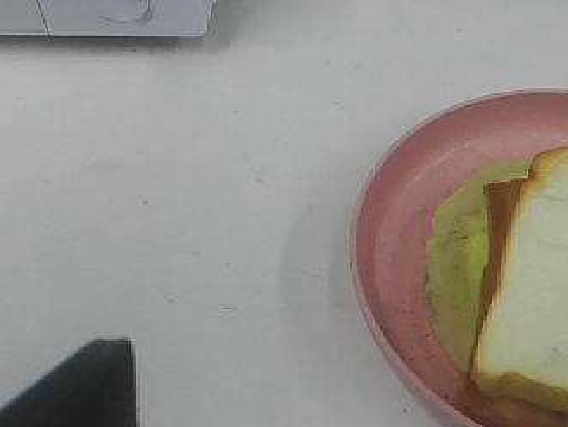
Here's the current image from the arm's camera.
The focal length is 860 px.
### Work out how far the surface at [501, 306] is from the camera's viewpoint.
0.345 metres

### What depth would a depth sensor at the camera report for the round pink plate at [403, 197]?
0.434 metres

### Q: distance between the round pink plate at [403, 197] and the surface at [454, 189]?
0.028 metres

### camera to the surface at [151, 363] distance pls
0.405 metres

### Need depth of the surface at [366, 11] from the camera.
0.547 metres

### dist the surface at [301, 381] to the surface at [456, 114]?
0.160 metres

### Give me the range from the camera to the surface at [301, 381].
0.392 metres

